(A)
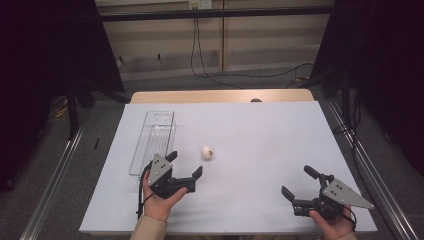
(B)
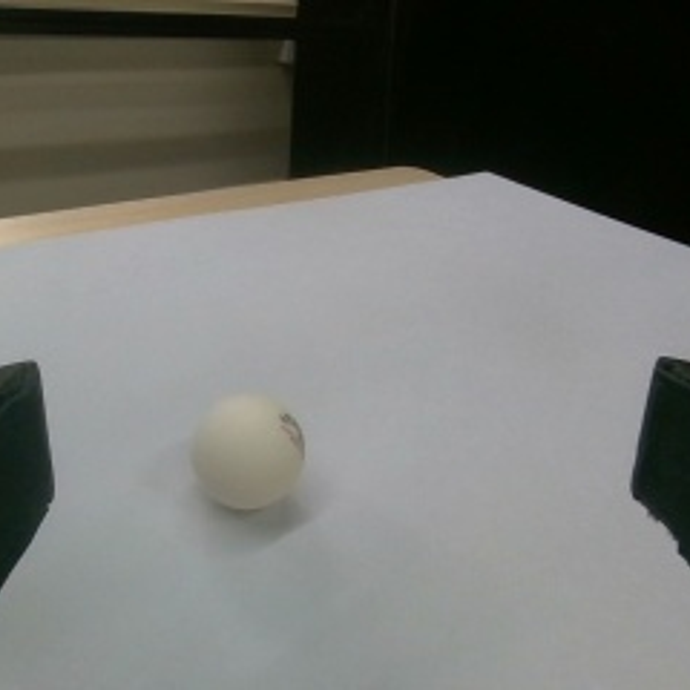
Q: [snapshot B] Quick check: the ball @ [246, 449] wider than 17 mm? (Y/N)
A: Y
